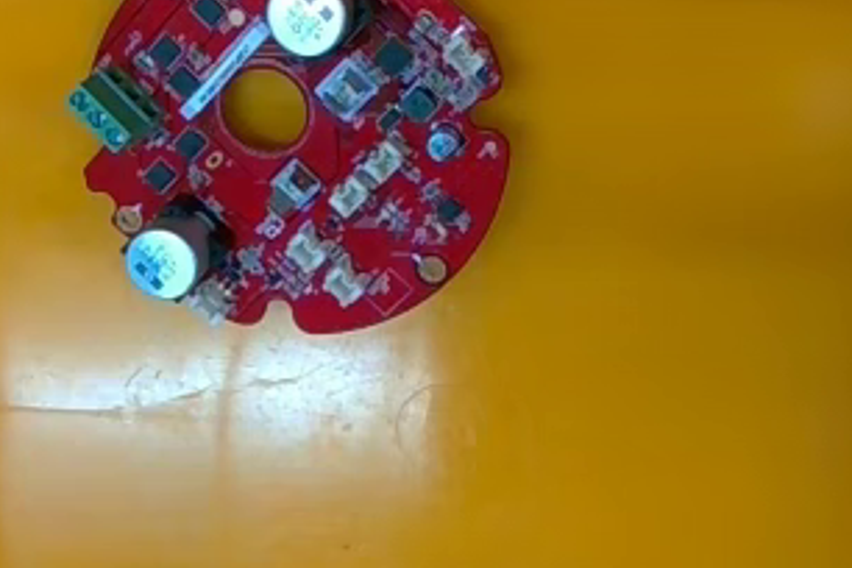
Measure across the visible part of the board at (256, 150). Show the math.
Real size ~ 8.5 cm
Opposite edges: (99, 143), (508, 162)
Size in pixels = sqrt((508 - 99)**2 + (162 - 143)**2) = 409 px
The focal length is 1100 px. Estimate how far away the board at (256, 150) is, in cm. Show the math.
Depth = focal length * real size / size in pixels = 1100 * 8.5 / 409 = 22.9 cm
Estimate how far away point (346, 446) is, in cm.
27.9
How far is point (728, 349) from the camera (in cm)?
26.8
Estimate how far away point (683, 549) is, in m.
0.295
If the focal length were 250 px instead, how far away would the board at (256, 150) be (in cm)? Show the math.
Depth = focal length * real size / size in pixels = 250 * 8.5 / 409 = 5.2 cm
